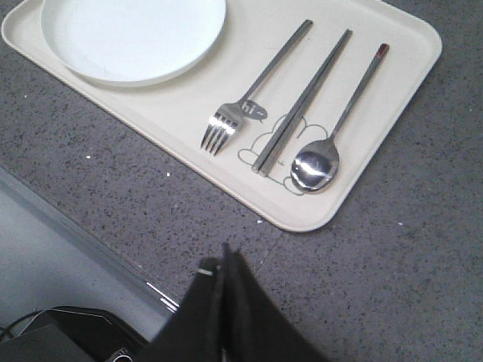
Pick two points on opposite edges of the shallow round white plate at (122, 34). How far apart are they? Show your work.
Actual size ≈ 17.1 cm
Edge pixels: (43, 35), (217, 35)
Size in the image = 217 − 43 = 174 px
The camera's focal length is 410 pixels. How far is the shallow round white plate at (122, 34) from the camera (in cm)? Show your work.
Depth = focal length × actual size ÷ size in the image = 410 × 17.1 ÷ 174 = 40.3 cm
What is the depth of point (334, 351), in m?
0.29
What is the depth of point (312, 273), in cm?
31.7
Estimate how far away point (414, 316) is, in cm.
30.3
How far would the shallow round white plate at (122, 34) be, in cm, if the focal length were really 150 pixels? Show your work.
Depth = focal length × actual size ÷ size in the image = 150 × 17.1 ÷ 174 = 14.7 cm
